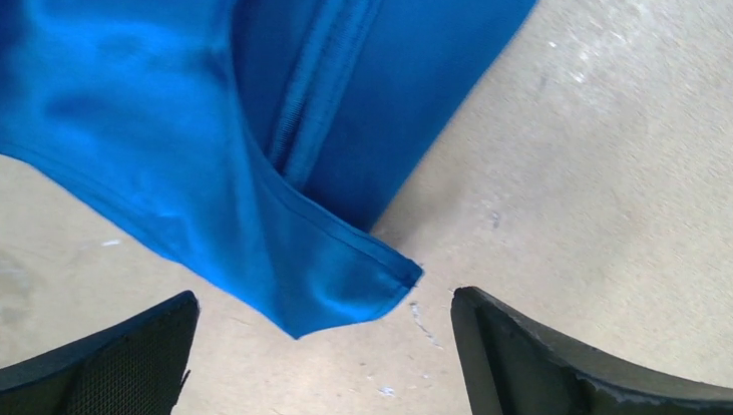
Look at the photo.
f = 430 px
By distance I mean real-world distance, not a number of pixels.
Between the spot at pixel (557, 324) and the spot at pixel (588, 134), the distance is 8.9 cm.
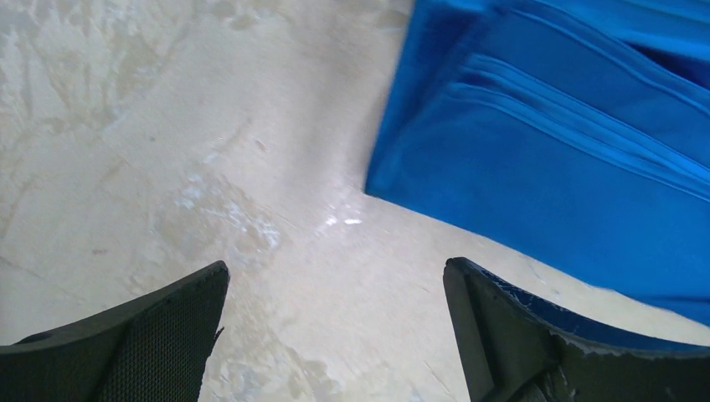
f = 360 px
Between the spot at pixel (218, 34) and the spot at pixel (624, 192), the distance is 24.6 cm.
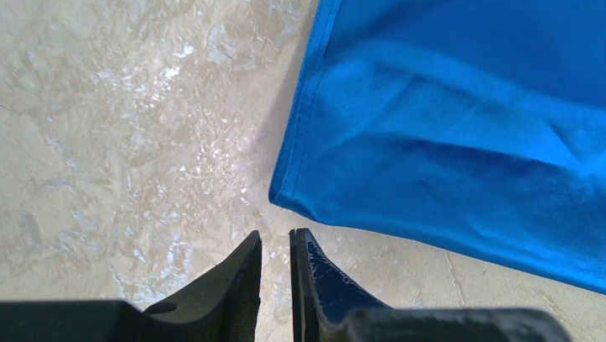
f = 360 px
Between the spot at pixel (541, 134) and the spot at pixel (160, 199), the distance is 18.7 cm.
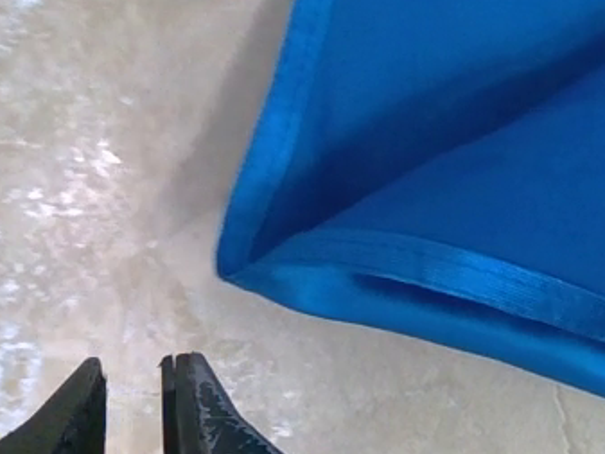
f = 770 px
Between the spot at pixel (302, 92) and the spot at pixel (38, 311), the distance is 8.7 cm.
